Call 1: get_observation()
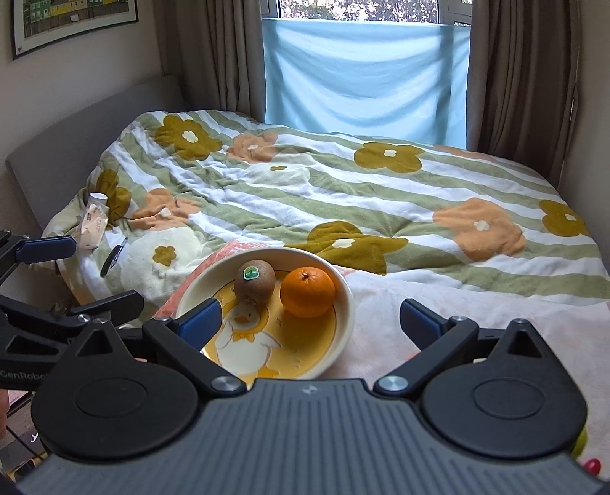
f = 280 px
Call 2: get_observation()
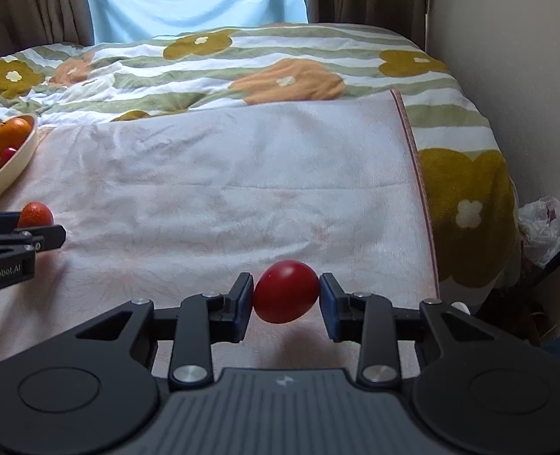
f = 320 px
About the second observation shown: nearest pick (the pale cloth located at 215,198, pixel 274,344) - pixel 274,344
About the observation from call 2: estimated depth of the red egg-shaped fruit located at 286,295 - 14 cm
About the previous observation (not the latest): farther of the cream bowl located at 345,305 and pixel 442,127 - pixel 442,127
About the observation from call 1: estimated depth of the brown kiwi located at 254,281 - 32 cm
